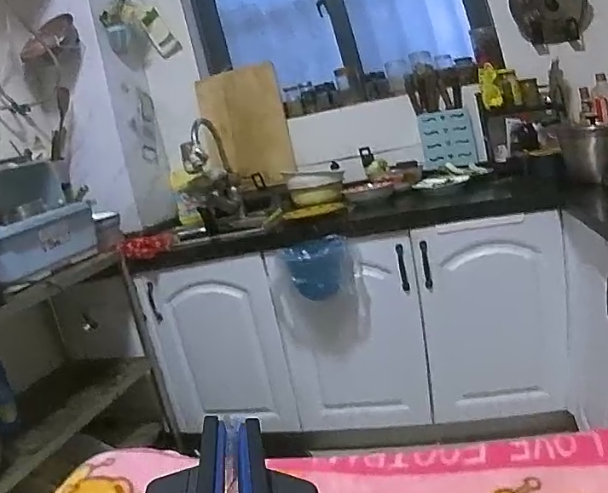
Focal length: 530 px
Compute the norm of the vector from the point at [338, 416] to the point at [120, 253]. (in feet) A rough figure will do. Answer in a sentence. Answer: The vector from the point at [338, 416] to the point at [120, 253] has a length of 3 ft.
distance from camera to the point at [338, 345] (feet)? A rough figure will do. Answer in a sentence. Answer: The point at [338, 345] has a depth from the camera of 5 ft.
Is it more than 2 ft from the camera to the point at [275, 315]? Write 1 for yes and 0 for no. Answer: 1
